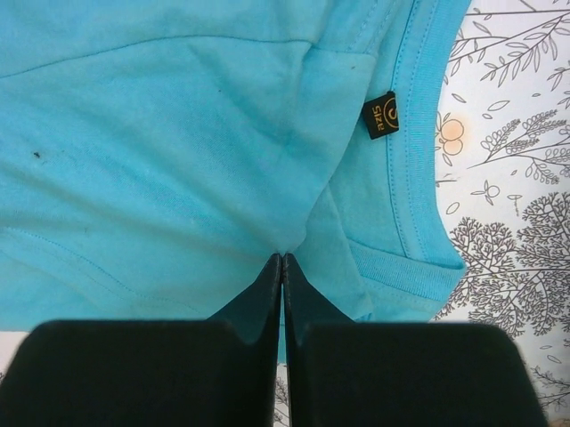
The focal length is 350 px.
[request] Estimate depth: the surface at x=440, y=213. Report lengths in inches. Digits only.
[reply] 6.8
[request] What's the camera's distance to the surface at x=342, y=219 in inches? Digits only.
[reply] 6.8
[request] what depth is the surface at x=248, y=165 at
Report lengths in inches. Digits only.
[reply] 6.2
[request] Along the viewing direction, how far away is the surface at x=253, y=173 in inches? Digits only.
[reply] 6.2
[request] distance from camera to the surface at x=403, y=138 in inches? Digits only.
[reply] 6.2
[request] Need depth of the surface at x=546, y=114 from the camera. Report lengths in inches. Digits only.
[reply] 6.1
[request] Give me the depth of the surface at x=180, y=230. Report lengths in inches. Digits only.
[reply] 6.4
